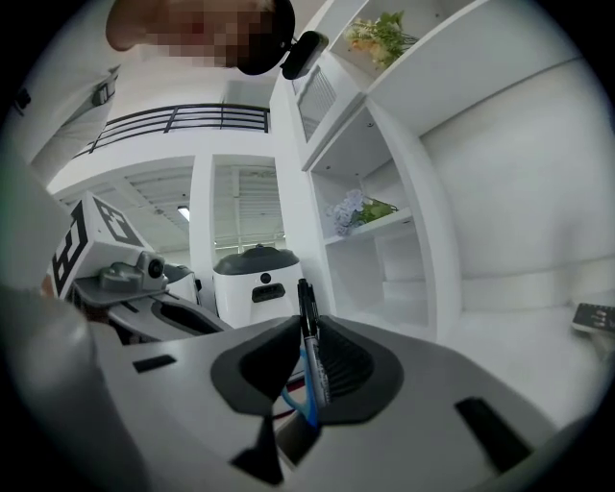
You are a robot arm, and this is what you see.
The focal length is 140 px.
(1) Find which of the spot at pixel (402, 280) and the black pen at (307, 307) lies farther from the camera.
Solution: spot at pixel (402, 280)
